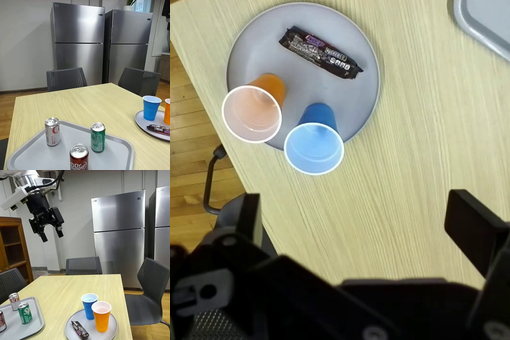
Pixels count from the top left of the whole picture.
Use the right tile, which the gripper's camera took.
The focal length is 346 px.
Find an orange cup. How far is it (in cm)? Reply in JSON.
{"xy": [251, 113], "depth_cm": 58.7}
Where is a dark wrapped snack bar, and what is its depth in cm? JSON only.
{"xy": [320, 51], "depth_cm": 55.9}
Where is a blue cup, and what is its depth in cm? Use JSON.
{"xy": [314, 149], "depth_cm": 61.6}
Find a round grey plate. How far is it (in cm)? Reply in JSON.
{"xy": [354, 106], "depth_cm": 60.6}
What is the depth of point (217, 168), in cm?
173.6
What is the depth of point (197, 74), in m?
0.631
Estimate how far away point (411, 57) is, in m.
0.552
